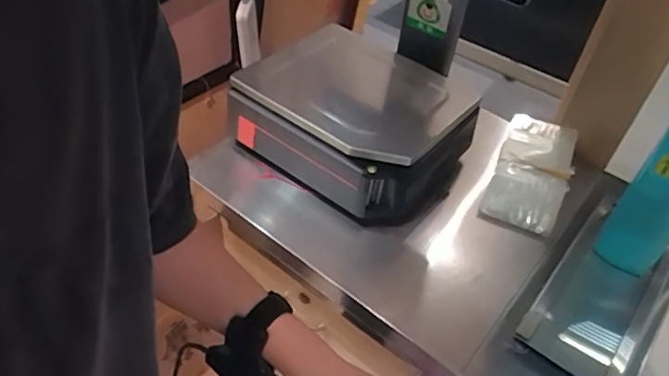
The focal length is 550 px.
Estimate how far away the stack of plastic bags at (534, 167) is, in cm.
109.3
